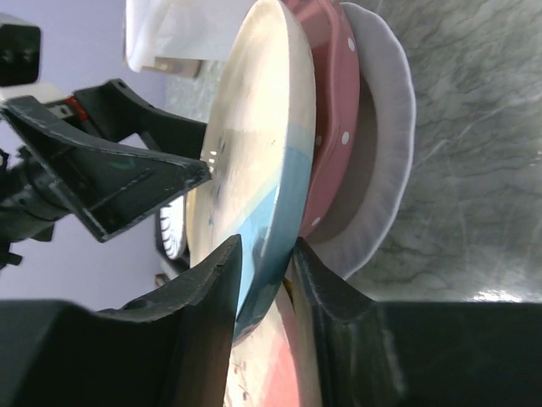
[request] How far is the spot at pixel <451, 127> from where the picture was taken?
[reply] Somewhere near 17.2 cm.
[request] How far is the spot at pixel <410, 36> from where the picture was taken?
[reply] Somewhere near 19.5 cm.
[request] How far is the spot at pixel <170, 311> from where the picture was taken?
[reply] Somewhere near 6.5 cm.
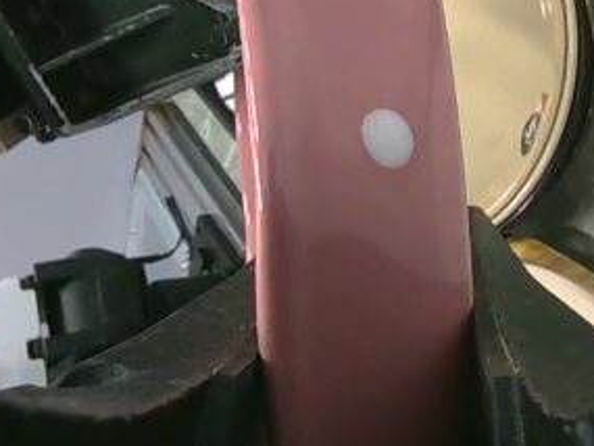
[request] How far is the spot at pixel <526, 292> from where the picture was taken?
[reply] Somewhere near 9.9 cm.
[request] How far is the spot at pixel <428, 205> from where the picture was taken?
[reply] Somewhere near 8.8 cm.
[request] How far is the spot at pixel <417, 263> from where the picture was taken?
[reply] Somewhere near 8.8 cm.
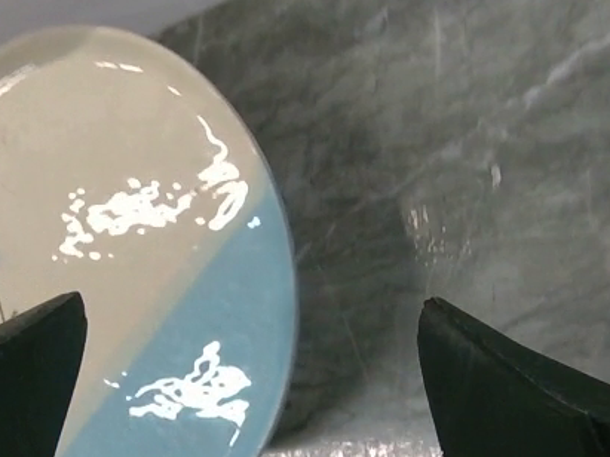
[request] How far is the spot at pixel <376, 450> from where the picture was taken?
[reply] Somewhere near 24.5 cm.
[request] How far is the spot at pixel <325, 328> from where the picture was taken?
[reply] Somewhere near 25.7 cm.
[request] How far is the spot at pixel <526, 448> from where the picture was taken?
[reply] Somewhere near 8.7 cm.
